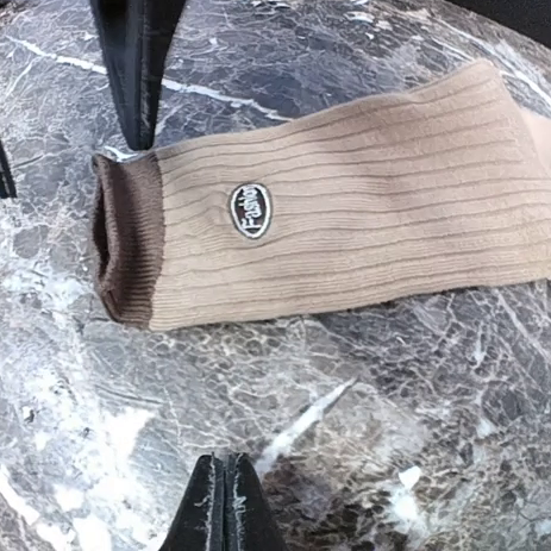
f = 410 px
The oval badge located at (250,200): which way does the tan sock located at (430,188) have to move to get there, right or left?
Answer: left
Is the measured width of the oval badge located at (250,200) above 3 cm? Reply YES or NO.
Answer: NO
